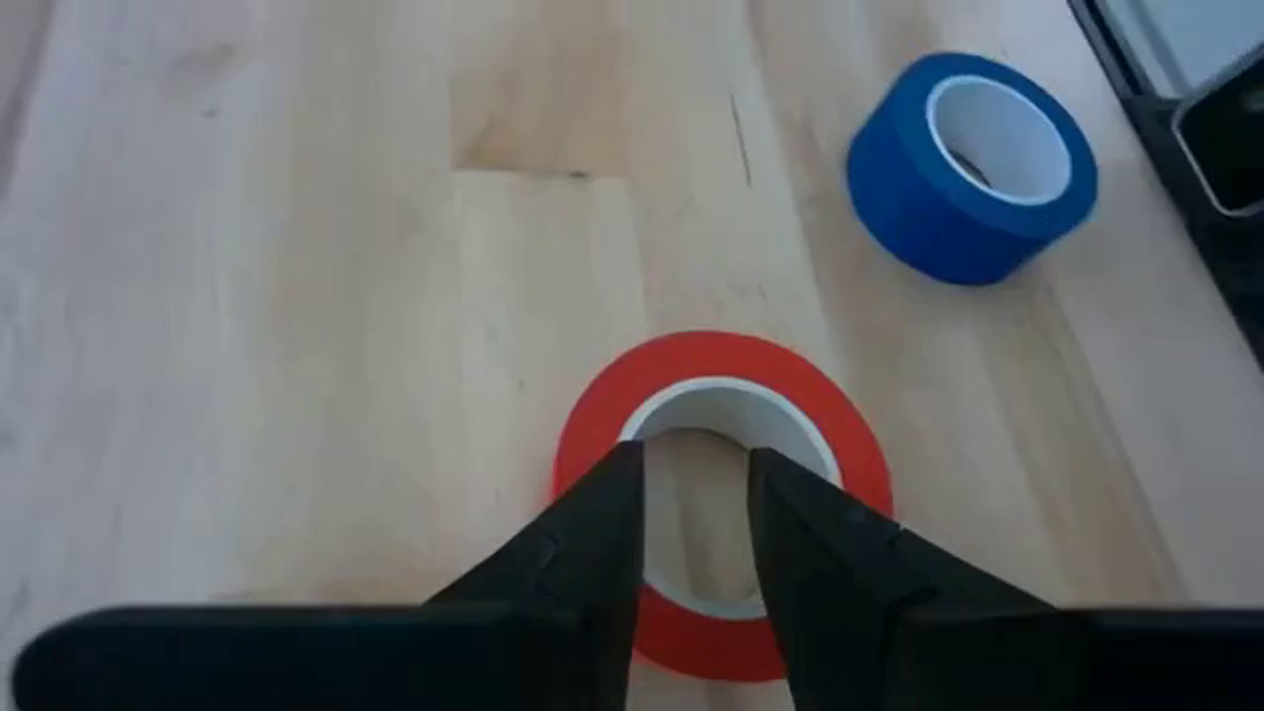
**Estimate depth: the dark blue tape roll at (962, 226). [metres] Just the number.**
0.157

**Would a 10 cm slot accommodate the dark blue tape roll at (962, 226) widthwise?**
Yep.

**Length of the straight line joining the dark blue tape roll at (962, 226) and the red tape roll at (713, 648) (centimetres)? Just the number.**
11.7

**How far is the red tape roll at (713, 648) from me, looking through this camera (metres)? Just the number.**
0.106

